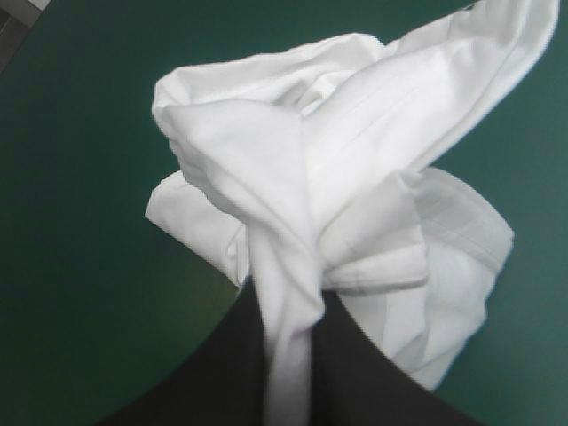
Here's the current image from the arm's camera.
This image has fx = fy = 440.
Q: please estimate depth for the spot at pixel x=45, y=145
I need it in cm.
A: 51.4
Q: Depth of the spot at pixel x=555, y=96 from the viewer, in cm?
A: 29.9
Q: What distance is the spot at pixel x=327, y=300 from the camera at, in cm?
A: 10.2
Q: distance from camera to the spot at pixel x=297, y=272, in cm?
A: 9.9
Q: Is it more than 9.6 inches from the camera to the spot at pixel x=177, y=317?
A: yes
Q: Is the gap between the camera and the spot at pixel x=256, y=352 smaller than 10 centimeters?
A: yes
